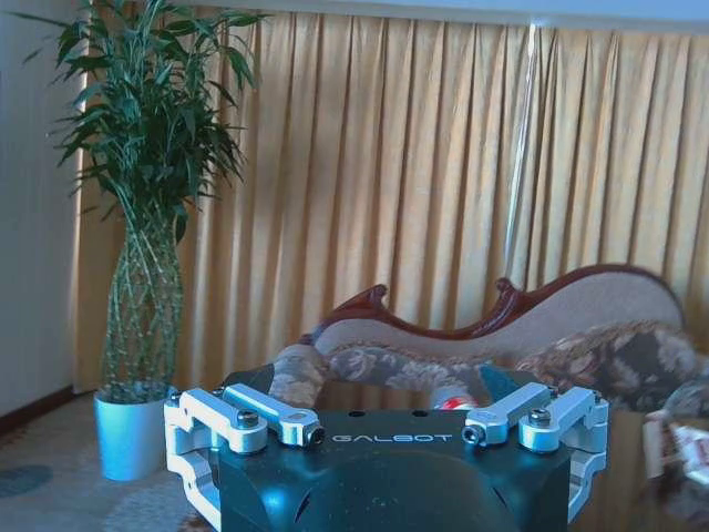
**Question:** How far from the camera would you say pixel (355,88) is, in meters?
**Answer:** 2.47 m.

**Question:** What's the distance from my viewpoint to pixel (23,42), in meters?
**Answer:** 2.09 m.

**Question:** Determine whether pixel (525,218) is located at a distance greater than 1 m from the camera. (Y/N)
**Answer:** Y.

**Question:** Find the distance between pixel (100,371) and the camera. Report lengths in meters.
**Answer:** 2.60 m.

